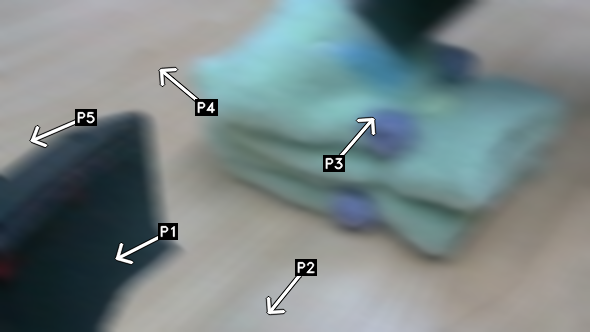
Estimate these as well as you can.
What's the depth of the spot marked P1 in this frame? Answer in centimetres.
Looks like 8.6 cm.
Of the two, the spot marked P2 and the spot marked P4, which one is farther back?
The spot marked P4.
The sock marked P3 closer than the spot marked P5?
Yes.
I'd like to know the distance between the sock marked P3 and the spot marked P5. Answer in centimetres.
Around 16.5 cm.
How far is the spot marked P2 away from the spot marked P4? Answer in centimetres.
Around 17.0 cm.
